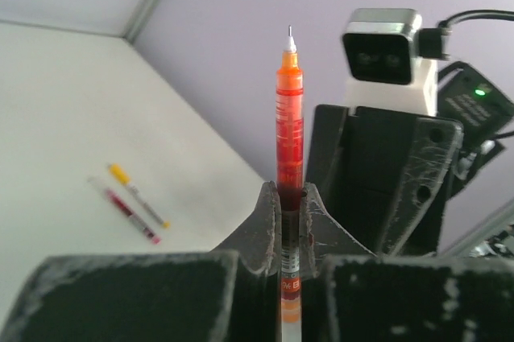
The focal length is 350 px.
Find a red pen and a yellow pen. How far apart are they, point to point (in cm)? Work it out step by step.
Red pen: at (113, 197), depth ≈ 53.6 cm
Yellow pen: at (118, 172), depth ≈ 57.6 cm
Offset in the image plane ≈ 3.9 cm
Depth offset = 57.6 - 53.6 = 4.0 cm
Total distance = √(offset in the image plane² + depth offset²) = √(3.9² + 4.0²) = 5.6 cm
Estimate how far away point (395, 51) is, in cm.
19.7
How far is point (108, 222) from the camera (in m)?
0.50
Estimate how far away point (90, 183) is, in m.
0.53
